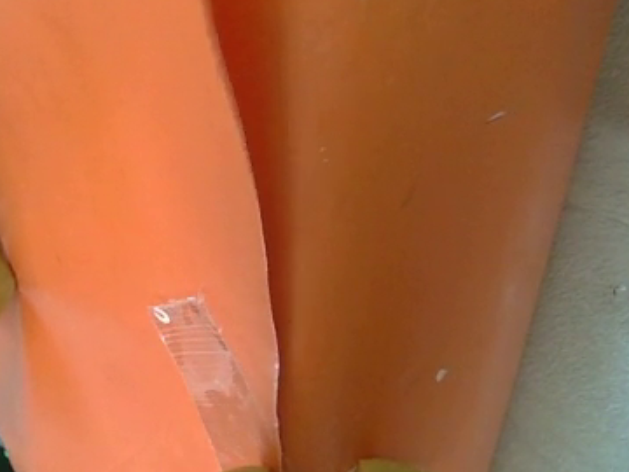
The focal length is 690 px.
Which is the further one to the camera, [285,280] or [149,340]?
[149,340]

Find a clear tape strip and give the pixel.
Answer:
(203,357)

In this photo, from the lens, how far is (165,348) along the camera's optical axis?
0.341 ft

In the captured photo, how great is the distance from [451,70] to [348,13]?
0.57 inches

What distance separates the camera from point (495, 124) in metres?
0.082

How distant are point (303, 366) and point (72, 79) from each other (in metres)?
0.050

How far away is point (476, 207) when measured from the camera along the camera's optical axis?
0.087 m

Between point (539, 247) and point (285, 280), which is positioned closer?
point (285, 280)

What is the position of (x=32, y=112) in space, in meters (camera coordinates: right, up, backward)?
(-0.044, 0.019, -0.108)

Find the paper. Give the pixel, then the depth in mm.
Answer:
(421, 93), 71 mm

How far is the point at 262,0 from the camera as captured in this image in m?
0.064

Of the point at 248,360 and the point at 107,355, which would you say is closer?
the point at 248,360

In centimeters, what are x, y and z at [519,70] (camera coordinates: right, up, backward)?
(2.4, 1.9, -8.1)

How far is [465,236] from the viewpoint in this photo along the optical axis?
0.291 feet

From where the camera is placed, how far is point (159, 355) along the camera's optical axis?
10.7cm

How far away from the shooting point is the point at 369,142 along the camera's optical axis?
0.234 feet

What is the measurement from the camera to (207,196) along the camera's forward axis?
8.0cm

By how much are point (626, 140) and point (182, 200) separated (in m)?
0.074

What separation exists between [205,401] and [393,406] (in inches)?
1.05
